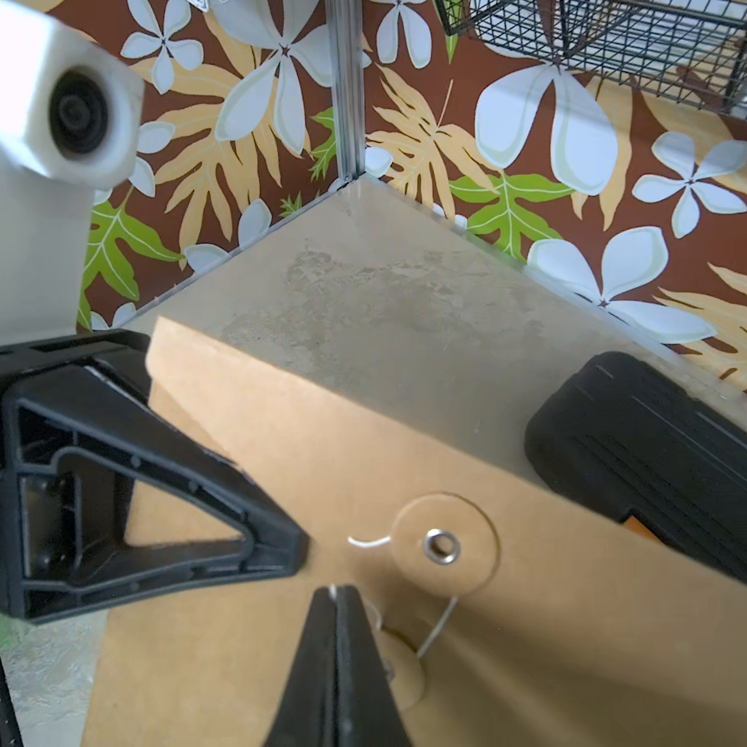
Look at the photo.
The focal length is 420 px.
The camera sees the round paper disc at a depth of 99 mm.
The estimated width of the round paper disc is 25 mm.
